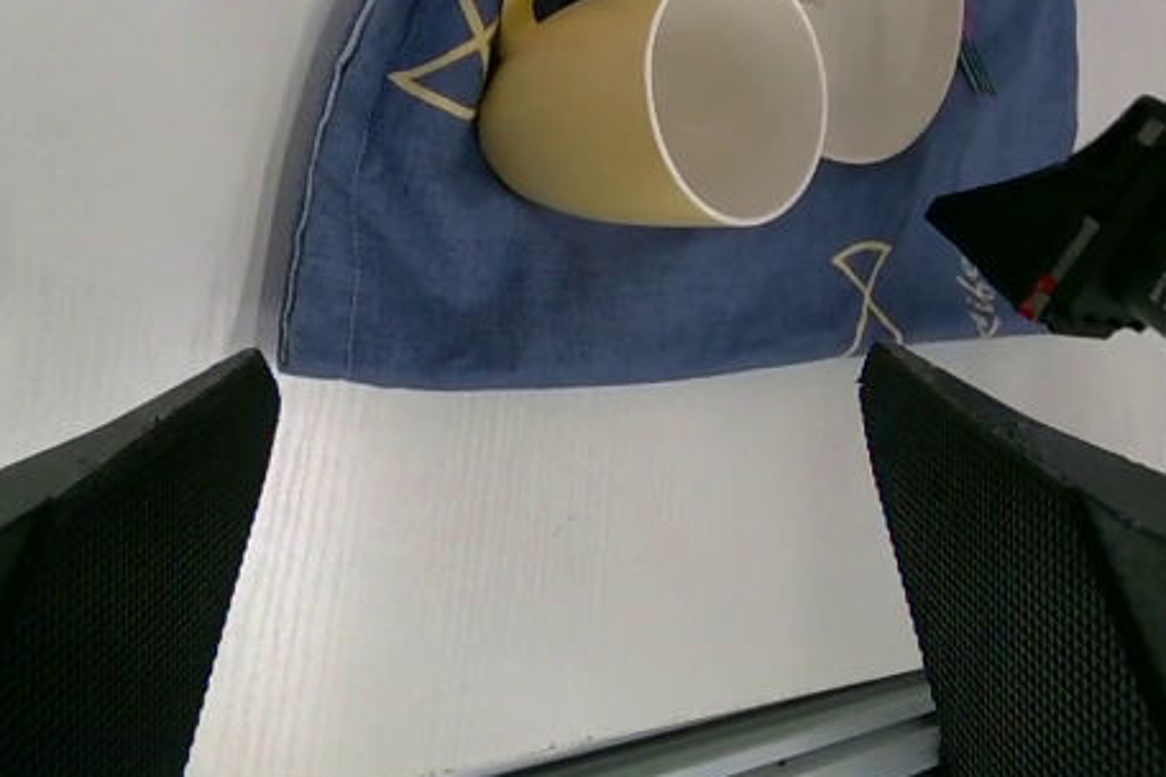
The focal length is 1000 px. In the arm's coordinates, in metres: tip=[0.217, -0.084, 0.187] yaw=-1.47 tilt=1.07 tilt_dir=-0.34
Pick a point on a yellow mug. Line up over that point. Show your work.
Yellow mug: pixel (622, 108)
Going straight down, the gripper lands at: (192, 321)
Offset right in the picture ~ 0.090 m
Offset up in the picture ~ 0.059 m
Picture right, in the arm's axes = (cos(yaw), sin(yaw)) = (cos(-1.47), sin(-1.47)) = (0.101, -0.995)
Picture up, in the arm's axes = (-sin(yaw), cos(yaw)) = (0.995, 0.101)
Move = offset right * picture right + offset up * picture up = 0.090 * (0.101, -0.995) + 0.059 * (0.995, 0.101) = (0.068, -0.084) m
New position = tip + move = (0.217, -0.084) + (0.068, -0.084) = (0.285, -0.168) m
Length of the move = sqrt(0.068**2 + (-0.084)**2) = 0.108 m
Lined up before moving (within 0.02 m)? 0.108 >= 0.02, so no
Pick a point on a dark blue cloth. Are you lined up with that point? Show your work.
Dark blue cloth: pixel (433, 279)
Going straight down, the gripper lands at: (192, 321)
Offset right in the picture ~ 0.076 m
Offset up in the picture ~ 0.012 m
Picture right, in the arm's axes = (cos(yaw), sin(yaw)) = (cos(-1.47), sin(-1.47)) = (0.101, -0.995)
Picture up, in the arm's axes = (-sin(yaw), cos(yaw)) = (0.995, 0.101)
Move = offset right * picture right + offset up * picture up = 0.076 * (0.101, -0.995) + 0.012 * (0.995, 0.101) = (0.020, -0.074) m
New position = tip + move = (0.217, -0.084) + (0.020, -0.074) = (0.237, -0.158) m
Length of the move = sqrt(0.020**2 + (-0.074)**2) = 0.077 m
Lined up (within 0.02 m)? 0.077 >= 0.02, so no
